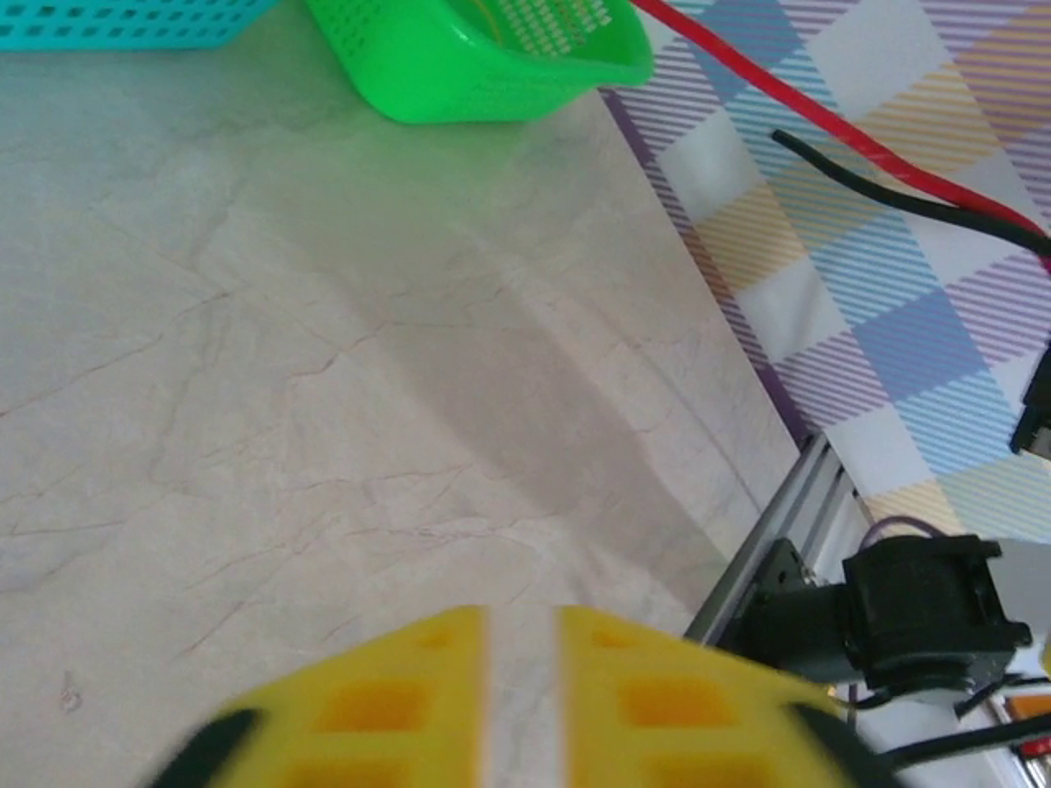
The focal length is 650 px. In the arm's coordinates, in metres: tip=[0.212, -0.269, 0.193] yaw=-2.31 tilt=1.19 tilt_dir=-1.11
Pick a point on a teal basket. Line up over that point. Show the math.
Teal basket: at (169, 28)
Spot straight below the gripper: (148, 738)
Offset right in the image ≈ -0.081 m (as if seen from straight overhead; perspective puts the point's pixel right of the landing spot)
Offset up in the image ≈ 0.270 m
Image right, in the arm's axes = (cos(yaw), sin(yaw)) = (cos(-2.31), sin(-2.31)) = (-0.674, -0.739)
Image up, in the arm's axes = (-sin(yaw), cos(yaw)) = (0.739, -0.674)
Move = offset right × image right + offset up × image up = -0.081 × (-0.674, -0.739) + 0.270 × (0.739, -0.674) = (0.254, -0.122) m
Target = tip + move = (0.212, -0.269) + (0.254, -0.122) = (0.466, -0.391) m
Length of the move = √(0.254² + (-0.122)²) = 0.282 m
Lined up already (within 0.02 m)? 0.282 ≥ 0.02, so no
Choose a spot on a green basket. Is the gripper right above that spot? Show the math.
Green basket: at (432, 61)
Spot straight below the gripper: (148, 738)
Offset right in the image ≈ 0.026 m
Offset up in the image ≈ 0.313 m
Image right, in the arm's axes = (cos(yaw), sin(yaw)) = (cos(-2.31), sin(-2.31)) = (-0.674, -0.739)
Image up, in the arm's axes = (-sin(yaw), cos(yaw)) = (0.739, -0.674)
Move = offset right × image right + offset up × image up = 0.026 × (-0.674, -0.739) + 0.313 × (0.739, -0.674) = (0.214, -0.230) m
Target = tip + move = (0.212, -0.269) + (0.214, -0.230) = (0.426, -0.499) m
Length of the move = √(0.214² + (-0.230)²) = 0.314 m
Lined up (within 0.02 m)? 0.314 ≥ 0.02, so no
